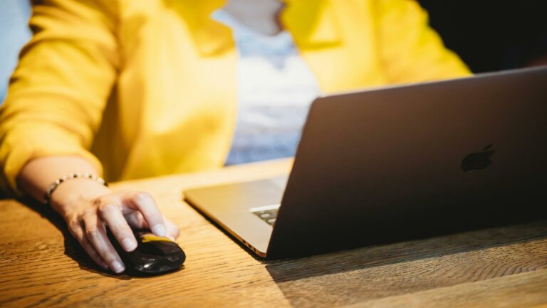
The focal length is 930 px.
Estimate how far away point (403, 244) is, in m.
0.935
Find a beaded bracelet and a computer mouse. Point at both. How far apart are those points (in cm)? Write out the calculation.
Beaded bracelet: pixel (70, 177), depth ≈ 106.4 cm
Computer mouse: pixel (150, 254), depth ≈ 88.4 cm
Offset across the image ≈ 13.4 cm
Depth offset = 106.4 − 88.4 = 18.0 cm
Straight-line distance = √(offset across the image² + depth offset²) = √(13.4² + 18.0²) = 22.4 cm
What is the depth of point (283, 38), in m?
1.487
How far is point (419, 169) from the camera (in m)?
0.866
